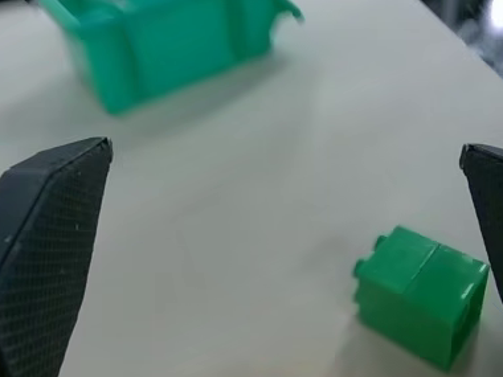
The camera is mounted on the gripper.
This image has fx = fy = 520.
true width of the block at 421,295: 48 mm
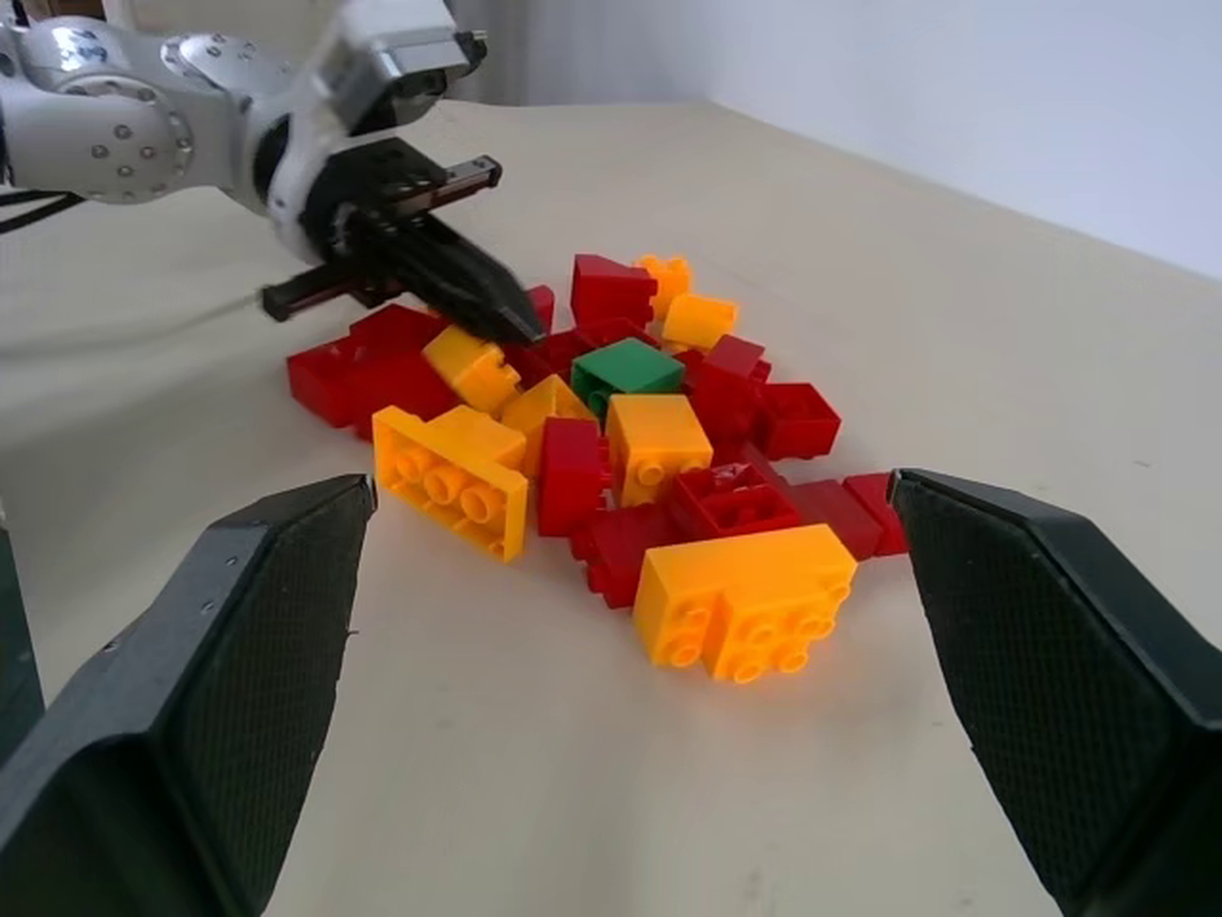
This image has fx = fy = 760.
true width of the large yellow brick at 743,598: 42 mm
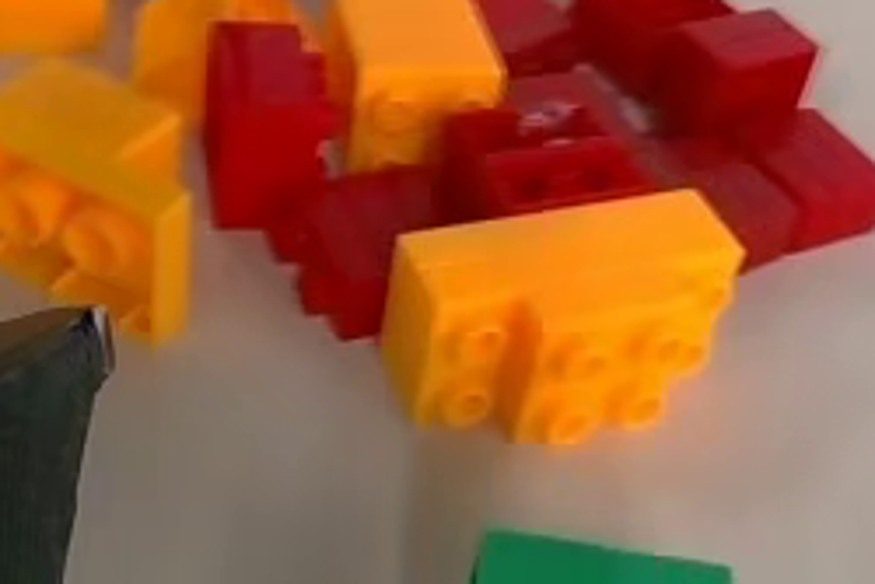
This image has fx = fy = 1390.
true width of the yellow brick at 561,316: 41 mm
